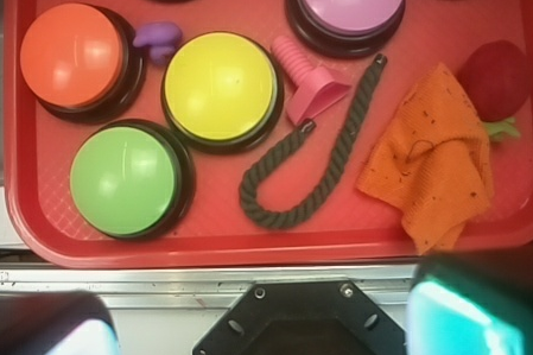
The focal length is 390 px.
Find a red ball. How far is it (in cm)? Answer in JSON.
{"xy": [496, 78], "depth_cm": 25.3}
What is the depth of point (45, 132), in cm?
28.7
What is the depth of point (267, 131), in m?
0.274
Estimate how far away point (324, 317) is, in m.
0.264
